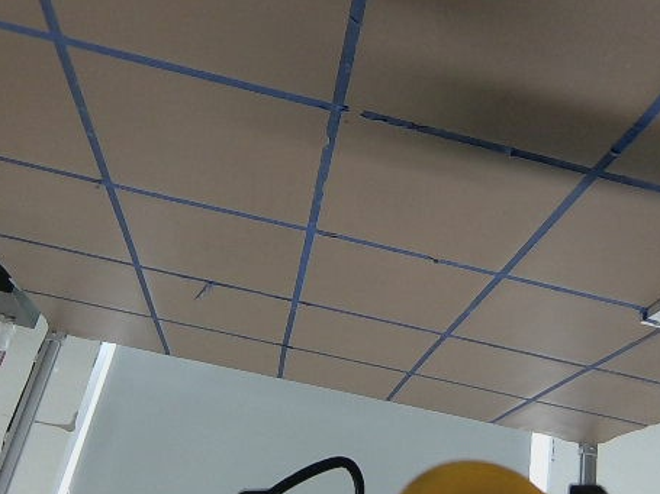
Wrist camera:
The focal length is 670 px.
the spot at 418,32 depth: 500mm.
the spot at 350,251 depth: 845mm.
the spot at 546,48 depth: 488mm.
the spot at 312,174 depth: 702mm.
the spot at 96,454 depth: 2208mm.
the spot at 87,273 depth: 1098mm.
